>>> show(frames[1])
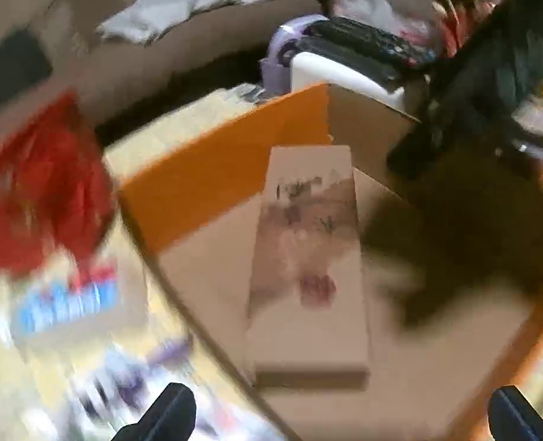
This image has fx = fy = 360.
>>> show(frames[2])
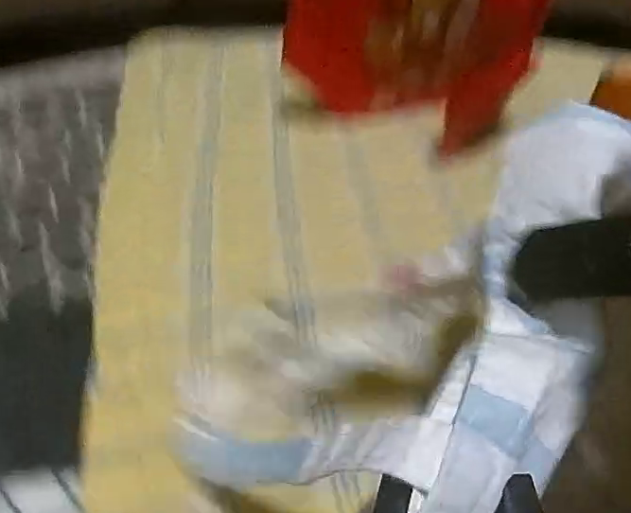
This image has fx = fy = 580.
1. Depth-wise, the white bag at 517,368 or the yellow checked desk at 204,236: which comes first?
The white bag
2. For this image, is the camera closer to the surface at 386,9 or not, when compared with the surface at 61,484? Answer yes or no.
No
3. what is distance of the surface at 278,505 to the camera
0.201 m
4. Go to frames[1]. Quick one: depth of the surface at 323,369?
0.205 m
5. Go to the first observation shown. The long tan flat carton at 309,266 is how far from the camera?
0.252 m
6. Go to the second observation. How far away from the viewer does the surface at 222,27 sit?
0.912 m
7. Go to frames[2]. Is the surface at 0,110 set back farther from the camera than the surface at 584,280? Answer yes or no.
Yes
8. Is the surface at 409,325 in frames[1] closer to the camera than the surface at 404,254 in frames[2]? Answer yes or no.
Yes
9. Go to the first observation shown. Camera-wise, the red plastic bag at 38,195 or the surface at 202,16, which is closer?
The red plastic bag at 38,195
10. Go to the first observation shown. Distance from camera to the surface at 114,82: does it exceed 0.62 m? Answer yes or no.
Yes
